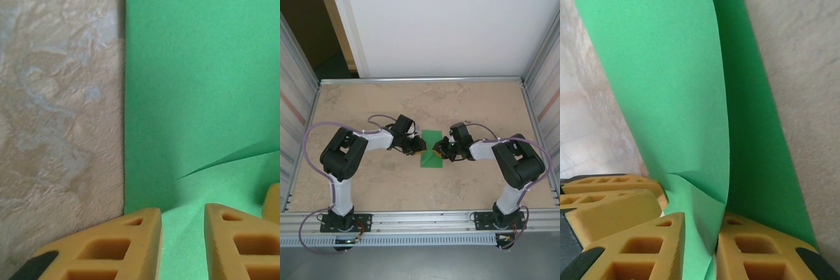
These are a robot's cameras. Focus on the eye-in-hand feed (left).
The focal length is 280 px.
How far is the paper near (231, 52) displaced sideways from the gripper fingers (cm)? right by 1.7 cm
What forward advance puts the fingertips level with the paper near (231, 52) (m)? 0.026 m
